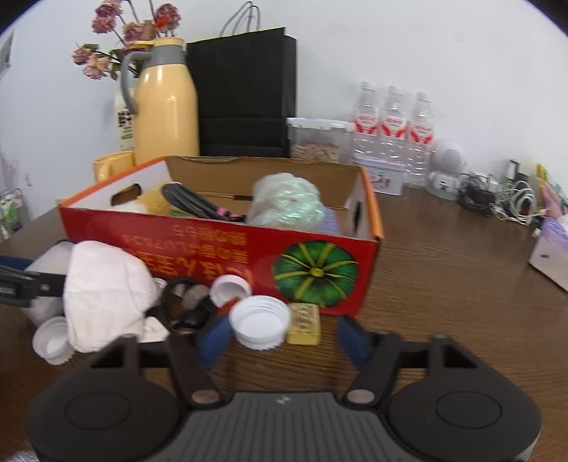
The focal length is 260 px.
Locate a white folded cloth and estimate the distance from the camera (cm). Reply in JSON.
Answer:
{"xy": [107, 288], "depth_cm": 16.7}

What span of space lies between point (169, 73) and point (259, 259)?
0.437m

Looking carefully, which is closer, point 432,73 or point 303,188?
point 303,188

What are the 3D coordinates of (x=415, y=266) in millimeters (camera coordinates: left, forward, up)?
(-144, 267, -11)

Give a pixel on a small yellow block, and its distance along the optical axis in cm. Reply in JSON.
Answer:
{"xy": [304, 323], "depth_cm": 17.7}

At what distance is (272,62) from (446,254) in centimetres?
46.0

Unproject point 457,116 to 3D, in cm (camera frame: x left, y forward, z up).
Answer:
(-40.6, 45.9, 32.9)

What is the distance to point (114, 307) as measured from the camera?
0.157 metres

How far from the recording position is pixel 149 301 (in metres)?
0.175

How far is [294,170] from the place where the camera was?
0.368 metres

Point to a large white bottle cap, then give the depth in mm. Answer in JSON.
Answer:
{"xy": [259, 321], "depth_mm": 174}

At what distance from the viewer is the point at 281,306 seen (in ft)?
0.608

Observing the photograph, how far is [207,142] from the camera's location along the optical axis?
1.794ft

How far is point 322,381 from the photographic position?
15.1cm

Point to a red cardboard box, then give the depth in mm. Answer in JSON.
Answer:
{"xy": [199, 234], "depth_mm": 183}

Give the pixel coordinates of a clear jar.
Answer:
(316,142)

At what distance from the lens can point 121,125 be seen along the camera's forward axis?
0.485 metres

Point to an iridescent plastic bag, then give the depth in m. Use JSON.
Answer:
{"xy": [288, 202], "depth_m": 0.192}

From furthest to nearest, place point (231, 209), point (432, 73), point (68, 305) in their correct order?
point (432, 73) > point (231, 209) > point (68, 305)

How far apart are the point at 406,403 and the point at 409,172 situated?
573 millimetres

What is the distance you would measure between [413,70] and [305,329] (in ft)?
1.999

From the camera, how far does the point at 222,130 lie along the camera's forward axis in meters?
0.524

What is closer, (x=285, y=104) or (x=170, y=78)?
(x=170, y=78)
